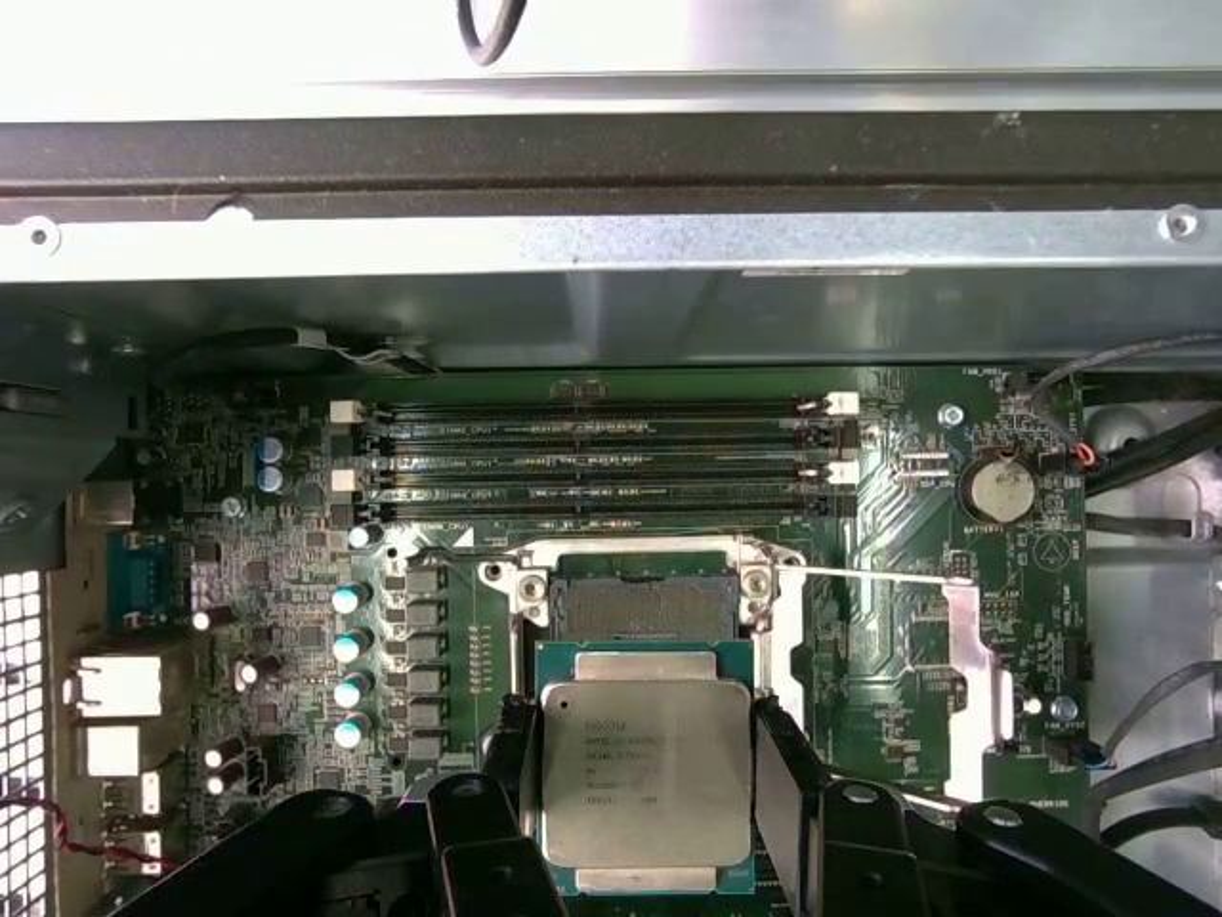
- Which way should a wrist camera swing, left or right, to re-center its view from the open socket to the coin battery at [995, 488]?
1. right
2. left
- 1
- To carry something from the coin battery at [995, 488] over to the open socket, which direction in the camera image does the arm travel, right or left?
1. left
2. right
- 1
